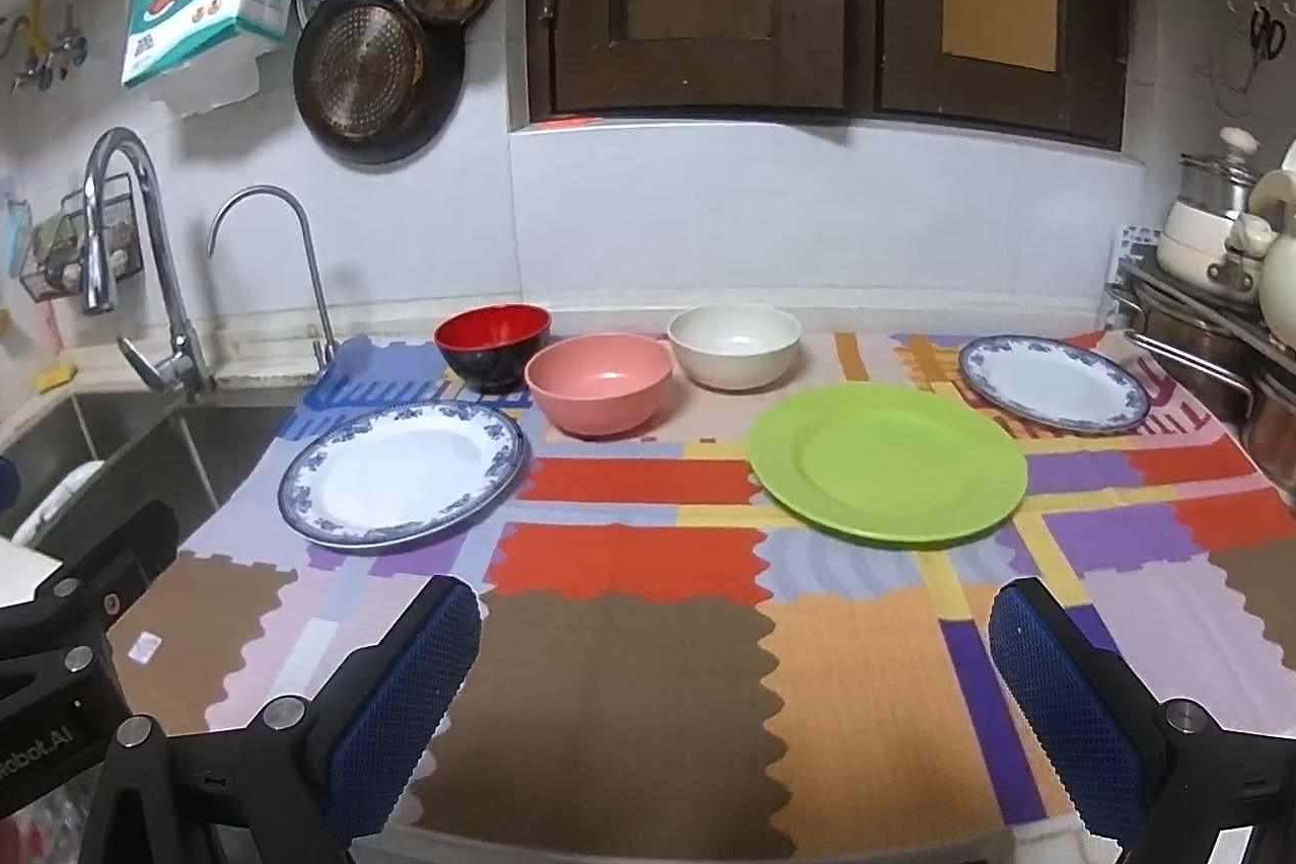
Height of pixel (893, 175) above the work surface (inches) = 7.3
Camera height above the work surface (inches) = 10.3
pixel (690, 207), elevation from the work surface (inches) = 5.7
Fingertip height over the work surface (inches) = 6.7
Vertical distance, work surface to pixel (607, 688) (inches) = 0.0
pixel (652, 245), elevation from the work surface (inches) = 4.1
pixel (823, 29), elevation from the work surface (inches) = 13.0
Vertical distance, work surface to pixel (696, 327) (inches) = 1.5
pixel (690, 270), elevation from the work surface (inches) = 3.0
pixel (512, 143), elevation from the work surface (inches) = 8.8
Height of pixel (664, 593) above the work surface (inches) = 0.0
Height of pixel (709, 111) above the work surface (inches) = 9.6
